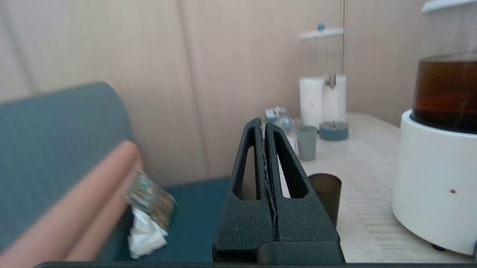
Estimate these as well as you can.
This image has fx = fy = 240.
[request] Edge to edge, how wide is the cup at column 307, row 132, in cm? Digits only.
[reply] 6.6
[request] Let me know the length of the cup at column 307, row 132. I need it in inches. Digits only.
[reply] 5.0
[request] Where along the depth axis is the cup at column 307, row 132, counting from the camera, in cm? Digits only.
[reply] 85.0
